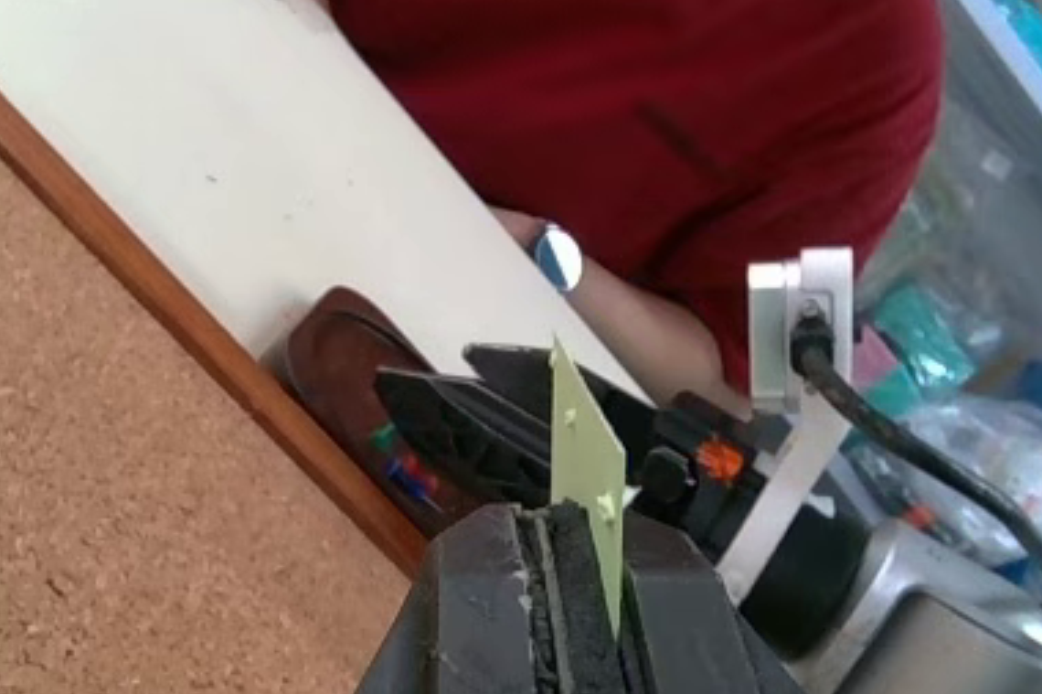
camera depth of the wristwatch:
73.7 centimetres
